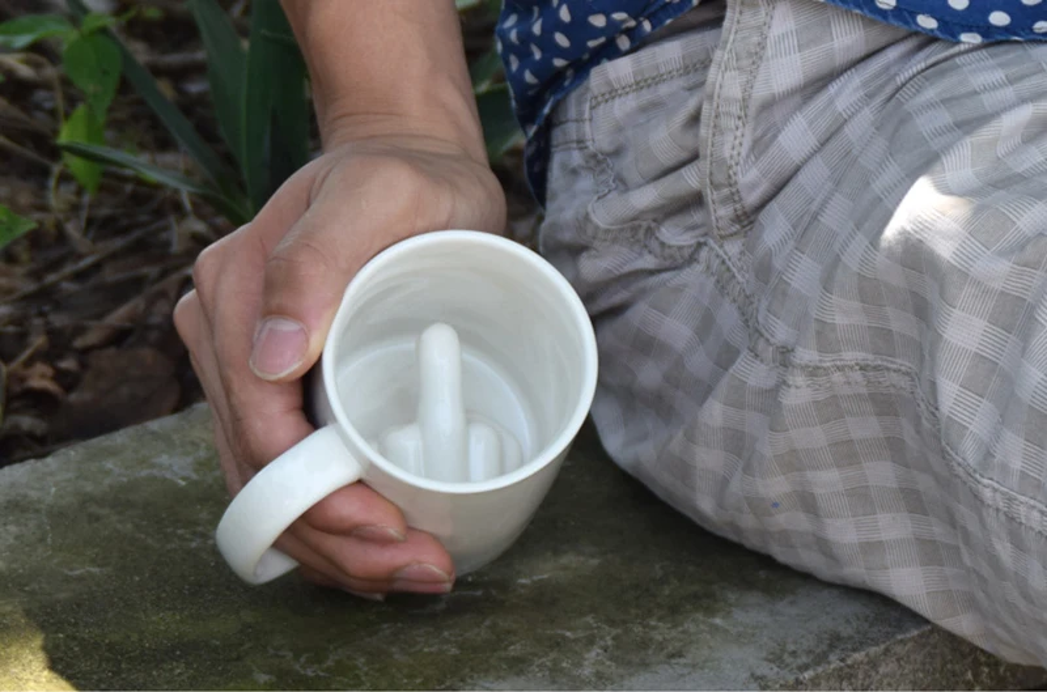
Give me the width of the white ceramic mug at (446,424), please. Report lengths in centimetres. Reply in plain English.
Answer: The span of the white ceramic mug at (446,424) from edge to edge is 8.2 cm.
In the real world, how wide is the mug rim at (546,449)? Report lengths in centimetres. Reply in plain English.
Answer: A grasp on the mug rim at (546,449) requires a jaw opening of about 7.6 cm.
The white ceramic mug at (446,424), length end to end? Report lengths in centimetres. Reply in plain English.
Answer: End to end, the white ceramic mug at (446,424) spans about 12.6 cm.
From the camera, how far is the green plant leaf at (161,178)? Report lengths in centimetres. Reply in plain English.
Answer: The z-distance from the camera to the green plant leaf at (161,178) is 83.4 cm.
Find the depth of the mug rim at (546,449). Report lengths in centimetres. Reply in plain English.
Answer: The depth of the mug rim at (546,449) is 52.9 cm.
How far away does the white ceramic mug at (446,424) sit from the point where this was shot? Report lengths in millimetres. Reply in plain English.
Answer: Measured from the camera, the white ceramic mug at (446,424) is 551 mm away.
